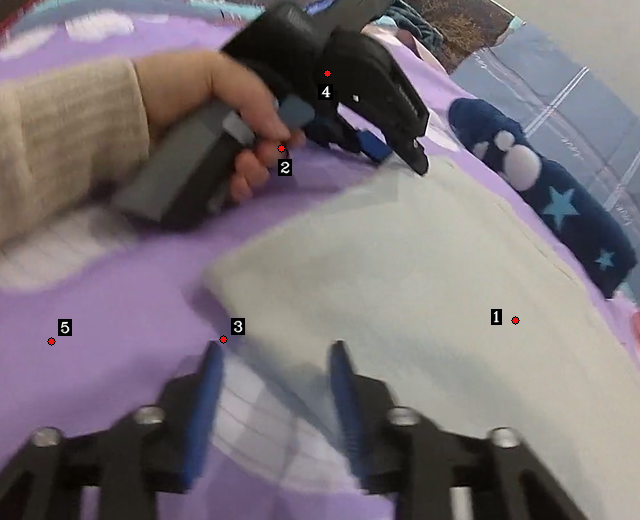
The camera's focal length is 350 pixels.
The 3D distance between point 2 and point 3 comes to 10.3 centimetres.
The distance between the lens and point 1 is 21.5 centimetres.
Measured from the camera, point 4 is 16.2 centimetres away.
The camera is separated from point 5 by 10.2 centimetres.
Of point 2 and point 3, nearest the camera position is point 3.
